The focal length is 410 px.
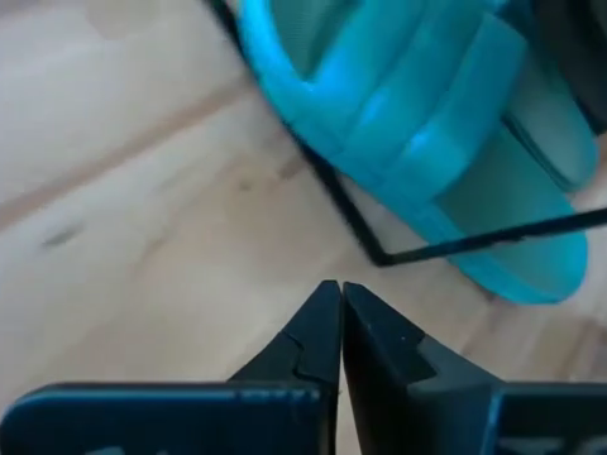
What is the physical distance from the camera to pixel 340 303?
0.089m

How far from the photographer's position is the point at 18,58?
0.146 meters

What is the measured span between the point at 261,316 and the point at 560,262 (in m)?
0.193

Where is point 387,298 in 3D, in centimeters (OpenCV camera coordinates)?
(4.3, 3.6, 20.7)

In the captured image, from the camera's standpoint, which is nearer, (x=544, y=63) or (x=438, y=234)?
(x=438, y=234)

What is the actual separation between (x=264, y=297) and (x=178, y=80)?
0.099m

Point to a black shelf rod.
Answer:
[510,234]

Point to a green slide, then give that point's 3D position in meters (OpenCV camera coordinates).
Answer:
[434, 127], at (0.056, -0.043, 0.174)

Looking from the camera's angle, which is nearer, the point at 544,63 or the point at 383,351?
the point at 383,351

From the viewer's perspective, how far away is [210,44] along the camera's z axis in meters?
0.184

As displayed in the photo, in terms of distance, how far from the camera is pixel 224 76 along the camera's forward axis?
18.5cm

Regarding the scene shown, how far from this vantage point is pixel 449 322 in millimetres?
225

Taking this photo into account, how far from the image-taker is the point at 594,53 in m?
0.322

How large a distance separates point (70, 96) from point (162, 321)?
9.0cm

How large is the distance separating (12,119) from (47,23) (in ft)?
0.133

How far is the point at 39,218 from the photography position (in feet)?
0.462

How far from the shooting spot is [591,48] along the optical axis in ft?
1.051

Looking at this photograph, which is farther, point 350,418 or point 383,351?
point 350,418

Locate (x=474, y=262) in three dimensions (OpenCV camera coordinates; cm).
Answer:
(9.2, 1.9, 21.8)
